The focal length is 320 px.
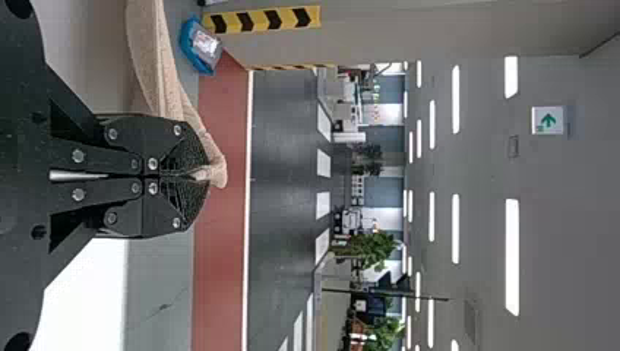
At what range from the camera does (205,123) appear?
7.277ft

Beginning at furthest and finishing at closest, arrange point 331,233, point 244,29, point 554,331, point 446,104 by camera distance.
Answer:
point 331,233 → point 446,104 → point 554,331 → point 244,29

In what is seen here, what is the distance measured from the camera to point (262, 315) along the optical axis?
11.255 feet

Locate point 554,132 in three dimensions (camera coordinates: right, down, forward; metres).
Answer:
(1.907, -0.332, 2.498)

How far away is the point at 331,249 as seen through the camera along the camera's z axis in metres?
8.359

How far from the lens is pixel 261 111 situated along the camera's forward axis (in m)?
3.365

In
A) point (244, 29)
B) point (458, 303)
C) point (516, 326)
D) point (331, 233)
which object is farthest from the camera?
point (331, 233)

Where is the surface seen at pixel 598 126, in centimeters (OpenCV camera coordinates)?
(198.3, -33.3, 219.8)

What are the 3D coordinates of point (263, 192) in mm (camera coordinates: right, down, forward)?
(-558, 199, 3495)

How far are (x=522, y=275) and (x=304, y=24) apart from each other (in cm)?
320.1

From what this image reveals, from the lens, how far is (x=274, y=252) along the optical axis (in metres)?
3.852

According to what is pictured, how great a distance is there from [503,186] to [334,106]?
510.1 cm

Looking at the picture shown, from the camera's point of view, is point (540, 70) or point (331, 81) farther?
point (331, 81)

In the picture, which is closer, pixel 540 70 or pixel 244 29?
pixel 244 29

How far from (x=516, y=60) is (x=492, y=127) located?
963 mm

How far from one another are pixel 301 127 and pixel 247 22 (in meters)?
3.155

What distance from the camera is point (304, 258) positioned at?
5.499m

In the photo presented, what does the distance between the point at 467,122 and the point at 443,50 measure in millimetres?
3331

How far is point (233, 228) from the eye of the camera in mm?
2708

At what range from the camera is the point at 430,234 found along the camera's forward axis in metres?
8.180

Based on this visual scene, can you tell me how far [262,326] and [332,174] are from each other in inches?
221.87

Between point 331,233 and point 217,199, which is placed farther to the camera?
point 331,233

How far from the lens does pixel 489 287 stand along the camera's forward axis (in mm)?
4142
